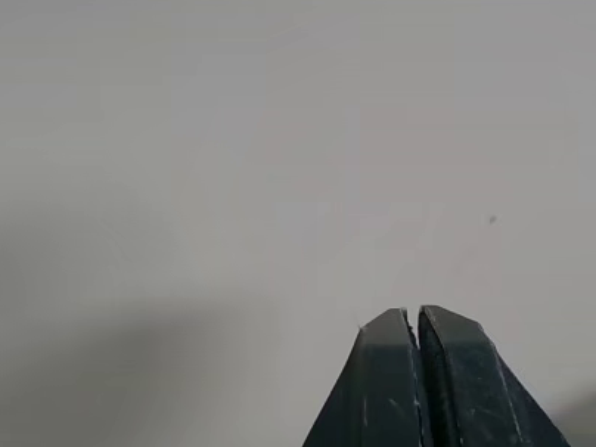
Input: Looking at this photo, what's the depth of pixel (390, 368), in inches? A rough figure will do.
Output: Somewhere near 3 in.
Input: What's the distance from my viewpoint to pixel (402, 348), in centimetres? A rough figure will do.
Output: That's 8 cm.
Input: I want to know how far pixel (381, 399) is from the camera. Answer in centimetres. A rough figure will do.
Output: 7 cm or so.
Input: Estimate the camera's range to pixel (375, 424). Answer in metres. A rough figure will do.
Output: Estimated at 0.06 m.
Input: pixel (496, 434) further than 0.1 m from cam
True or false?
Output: false
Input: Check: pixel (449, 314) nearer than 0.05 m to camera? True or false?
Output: false
